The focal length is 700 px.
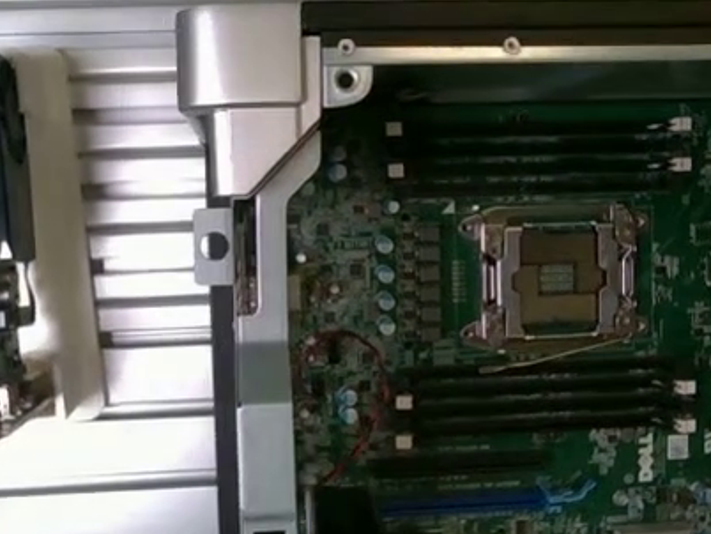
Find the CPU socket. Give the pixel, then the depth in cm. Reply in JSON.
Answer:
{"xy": [556, 278], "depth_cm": 37.8}

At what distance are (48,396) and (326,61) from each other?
216 mm

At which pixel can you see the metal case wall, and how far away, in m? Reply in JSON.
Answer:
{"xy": [271, 276], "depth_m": 0.221}

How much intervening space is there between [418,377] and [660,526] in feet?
0.52

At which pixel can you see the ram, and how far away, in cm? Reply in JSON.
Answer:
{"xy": [538, 165], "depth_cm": 37.2}

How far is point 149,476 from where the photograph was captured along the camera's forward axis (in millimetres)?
375

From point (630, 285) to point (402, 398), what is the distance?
13.6 cm

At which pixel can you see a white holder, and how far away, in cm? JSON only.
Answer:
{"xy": [61, 248], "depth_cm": 34.9}

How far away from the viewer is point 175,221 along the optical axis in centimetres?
36.7

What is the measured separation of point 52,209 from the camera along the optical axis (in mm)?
346

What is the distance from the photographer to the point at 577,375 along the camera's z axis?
38.4 centimetres

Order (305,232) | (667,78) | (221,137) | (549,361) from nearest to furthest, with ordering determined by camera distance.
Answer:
(221,137), (667,78), (305,232), (549,361)

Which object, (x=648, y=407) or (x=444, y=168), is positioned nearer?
(x=444, y=168)

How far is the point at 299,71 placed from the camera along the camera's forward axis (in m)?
0.20

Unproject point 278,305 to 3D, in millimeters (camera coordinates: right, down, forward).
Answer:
(-25, 12, 223)

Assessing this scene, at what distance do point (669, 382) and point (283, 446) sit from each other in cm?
25.3

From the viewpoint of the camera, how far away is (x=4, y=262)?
0.29 meters

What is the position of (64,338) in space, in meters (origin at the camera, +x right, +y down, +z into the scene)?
(-0.151, 0.037, 0.349)

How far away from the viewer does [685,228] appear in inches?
15.26

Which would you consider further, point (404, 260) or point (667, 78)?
point (404, 260)

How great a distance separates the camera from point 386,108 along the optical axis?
0.35 metres
